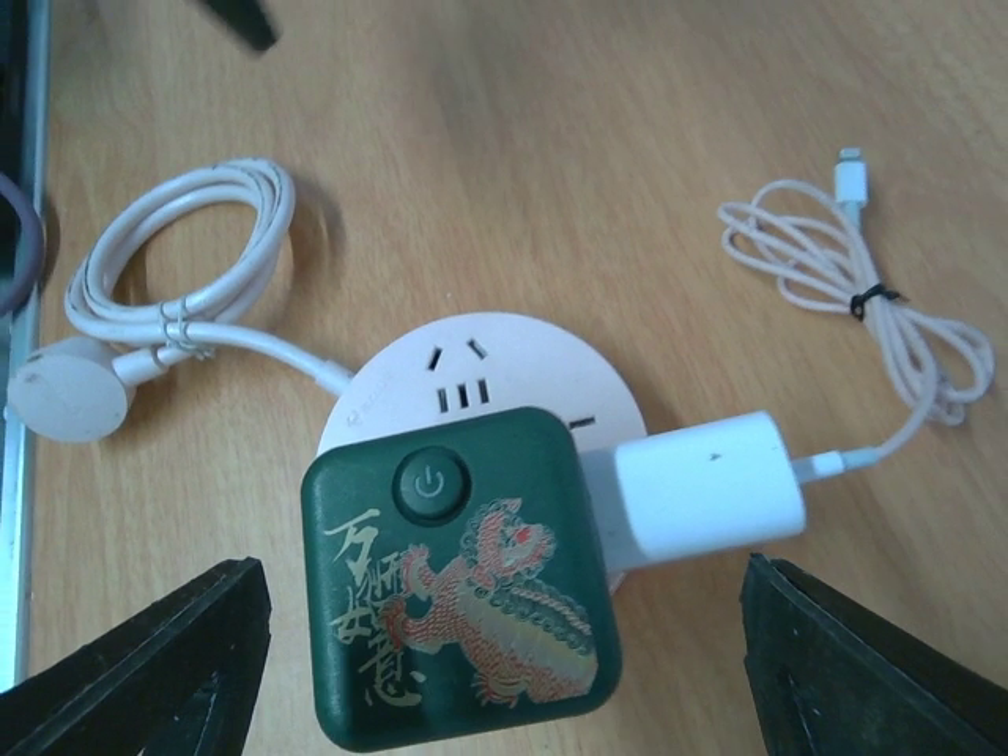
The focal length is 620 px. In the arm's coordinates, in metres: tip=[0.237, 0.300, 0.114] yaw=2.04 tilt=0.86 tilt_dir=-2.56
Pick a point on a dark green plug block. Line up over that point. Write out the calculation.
Dark green plug block: at (460, 610)
Spot straight below the gripper: (515, 598)
Gap right in the picture ≈ -0.009 m
Gap up in the picture ≈ -0.002 m
Picture right, in the arm's axes = (cos(yaw), sin(yaw)) = (cos(2.04), sin(2.04)) = (-0.452, 0.892)
Picture up, in the arm's axes = (-sin(yaw), cos(yaw)) = (-0.892, -0.452)
Move = gap right × picture right + gap up × picture up = -0.009 × (-0.452, 0.892) + (-0.002) × (-0.892, -0.452) = (0.006, -0.007) m
Target = tip + move = (0.237, 0.300) + (0.006, -0.007) = (0.243, 0.293) m
Distance to move = √(0.006² + (-0.007)²) = 0.009 m
Lined up before the move (within 0.02 m)? 0.009 < 0.02, so yes
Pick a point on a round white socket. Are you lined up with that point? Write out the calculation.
Round white socket: at (478, 363)
Spot straight below the gripper: (515, 598)
Gap right in the picture ≈ -0.017 m
Gap up in the picture ≈ 0.072 m
Picture right, in the arm's axes = (cos(yaw), sin(yaw)) = (cos(2.04), sin(2.04)) = (-0.452, 0.892)
Picture up, in the arm's axes = (-sin(yaw), cos(yaw)) = (-0.892, -0.452)
Move = gap right × picture right + gap up × picture up = -0.017 × (-0.452, 0.892) + 0.072 × (-0.892, -0.452) = (-0.057, -0.048) m
Target = tip + move = (0.237, 0.300) + (-0.057, -0.048) = (0.180, 0.252) m
Distance to move = √((-0.057)² + (-0.048)²) = 0.075 m
Lined up (within 0.02 m)? 0.075 ≥ 0.02, so no
